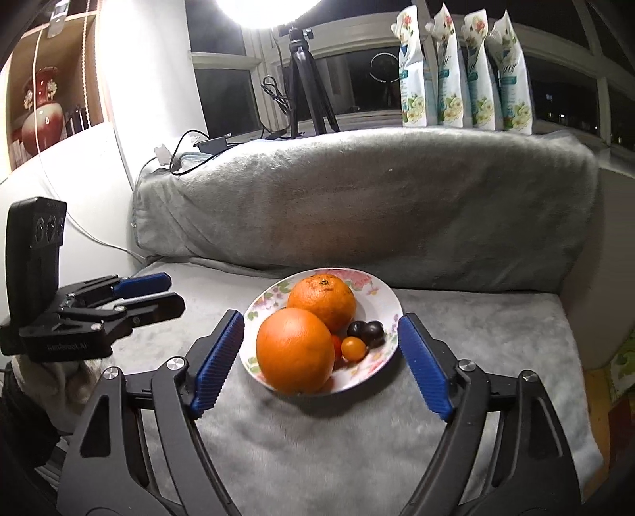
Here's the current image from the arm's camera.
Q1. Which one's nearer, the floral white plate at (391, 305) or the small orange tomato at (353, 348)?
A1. small orange tomato

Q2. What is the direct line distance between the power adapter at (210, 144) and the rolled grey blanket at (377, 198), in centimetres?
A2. 36.9

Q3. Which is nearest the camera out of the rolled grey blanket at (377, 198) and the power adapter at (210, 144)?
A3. rolled grey blanket

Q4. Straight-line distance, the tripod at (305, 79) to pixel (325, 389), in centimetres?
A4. 40.8

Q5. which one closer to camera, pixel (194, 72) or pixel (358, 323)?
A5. pixel (358, 323)

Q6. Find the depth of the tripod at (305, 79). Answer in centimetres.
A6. 31.7

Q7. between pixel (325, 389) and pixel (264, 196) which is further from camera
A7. pixel (264, 196)

